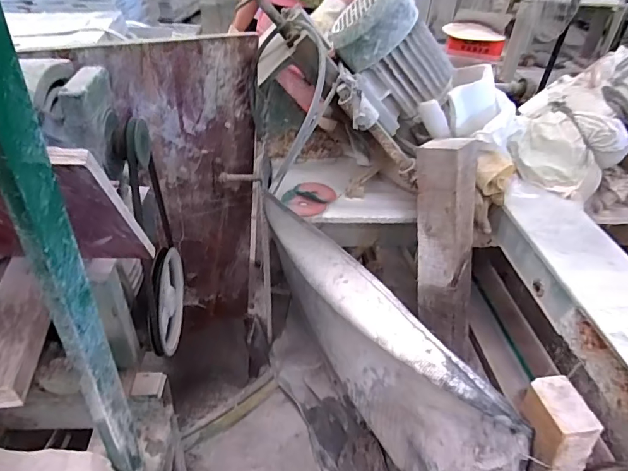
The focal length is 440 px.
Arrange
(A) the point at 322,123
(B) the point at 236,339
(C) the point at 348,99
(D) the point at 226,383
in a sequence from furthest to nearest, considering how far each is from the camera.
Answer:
(B) the point at 236,339 → (D) the point at 226,383 → (A) the point at 322,123 → (C) the point at 348,99

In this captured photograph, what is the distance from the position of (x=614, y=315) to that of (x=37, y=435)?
1.188 metres

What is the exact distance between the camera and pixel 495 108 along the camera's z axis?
2.746 ft

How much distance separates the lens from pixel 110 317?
2.287 feet

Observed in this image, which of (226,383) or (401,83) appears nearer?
(401,83)

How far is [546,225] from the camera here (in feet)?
2.616

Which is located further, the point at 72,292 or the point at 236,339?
the point at 236,339

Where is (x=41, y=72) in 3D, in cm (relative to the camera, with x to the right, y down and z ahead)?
(-36.3, -21.8, 57.6)

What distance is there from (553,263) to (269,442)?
0.882 m

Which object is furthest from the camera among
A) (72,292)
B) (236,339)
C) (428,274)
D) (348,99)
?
(236,339)

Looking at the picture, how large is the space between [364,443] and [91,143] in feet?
2.882

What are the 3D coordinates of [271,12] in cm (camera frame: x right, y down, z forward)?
(-7.5, -38.4, 76.0)

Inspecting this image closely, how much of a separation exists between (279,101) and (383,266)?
3.265 ft

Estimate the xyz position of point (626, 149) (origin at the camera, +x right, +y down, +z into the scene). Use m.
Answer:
(0.588, -0.162, 0.851)

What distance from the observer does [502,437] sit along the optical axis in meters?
0.624

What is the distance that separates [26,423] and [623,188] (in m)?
1.238

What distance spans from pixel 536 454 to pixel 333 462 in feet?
2.350

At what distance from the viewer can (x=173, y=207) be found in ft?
3.586

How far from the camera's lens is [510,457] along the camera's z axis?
0.612 m

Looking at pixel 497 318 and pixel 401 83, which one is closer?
pixel 401 83

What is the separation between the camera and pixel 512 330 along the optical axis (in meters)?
0.988

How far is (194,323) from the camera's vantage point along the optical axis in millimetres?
1450

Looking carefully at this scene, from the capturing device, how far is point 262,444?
120.5 cm
